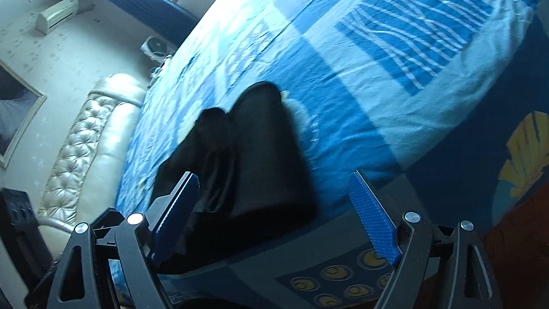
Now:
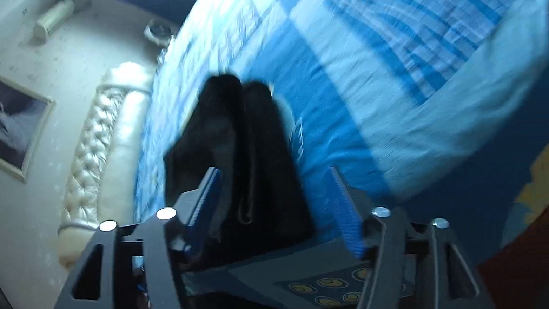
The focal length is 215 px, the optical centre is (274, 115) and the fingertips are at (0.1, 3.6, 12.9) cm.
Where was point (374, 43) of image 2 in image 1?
[378, 55]
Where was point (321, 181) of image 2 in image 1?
[335, 159]
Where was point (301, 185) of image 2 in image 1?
[313, 167]
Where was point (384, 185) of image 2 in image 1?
[390, 155]
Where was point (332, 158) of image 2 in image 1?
[344, 140]
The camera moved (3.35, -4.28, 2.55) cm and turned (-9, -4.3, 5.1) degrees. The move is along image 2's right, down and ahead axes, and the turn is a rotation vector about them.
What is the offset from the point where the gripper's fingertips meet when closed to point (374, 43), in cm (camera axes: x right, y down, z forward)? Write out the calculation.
In image 1: (378, 55)
Lens distortion: large, but it has little effect on this depth
With the camera's turn undone = (378, 55) rotated by (9, 4.3, -5.1) degrees = (398, 2)
Parallax in y = 2 - 43 = -41 px
Pixels from centre = 2 - 115 = -113 px
Depth = (focal length * move down - pixels from centre * move ahead) / parallax = (215 * (-4.28) - (-113) * 2.55) / (-41) = (-920.2 - (-288.15)) / (-41) = -632.05 / (-41) = 15.4 cm
Right of the camera ~ 8.1 cm
Down from the camera ~ -5.8 cm
Offset = (right, down, depth) - fingertips = (8.1, -5.8, 15.4) - (0.1, 3.6, 12.9) = (8.0, -9.4, 2.5) cm
Would closing now pinch that exact spot? no
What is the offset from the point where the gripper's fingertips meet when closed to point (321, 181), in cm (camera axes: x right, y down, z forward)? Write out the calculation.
In image 1: (335, 159)
Lens distortion: small
With the camera's turn undone = (335, 159) rotated by (9, 4.3, -5.1) degrees = (354, 119)
Parallax in y = 119 - 181 = -62 px
Pixels from centre = 119 - 115 = 4 px
Depth = (focal length * move down - pixels from centre * move ahead) / parallax = (215 * (-4.28) - 4 * 2.55) / (-62) = (-920.2 - 10.2) / (-62) = -930.4 / (-62) = 15.0 cm
Right of the camera ~ 3.5 cm
Down from the camera ~ 4.8 cm
Offset = (right, down, depth) - fingertips = (3.5, 4.8, 15.0) - (0.1, 3.6, 12.9) = (3.4, 1.2, 2.1) cm
Would closing now pinch that exact spot? no
